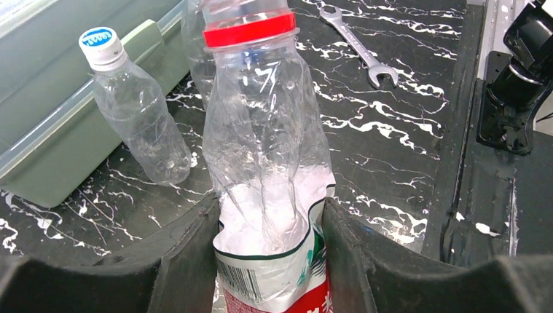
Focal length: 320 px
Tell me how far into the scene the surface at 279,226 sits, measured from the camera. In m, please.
0.108 meters
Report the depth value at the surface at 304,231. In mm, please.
110 millimeters
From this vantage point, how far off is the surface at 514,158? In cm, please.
43.1 centimeters
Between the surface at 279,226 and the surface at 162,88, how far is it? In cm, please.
43.1 centimeters
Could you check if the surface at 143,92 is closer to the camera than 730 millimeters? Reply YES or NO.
YES
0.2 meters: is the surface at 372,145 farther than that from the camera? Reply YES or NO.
YES
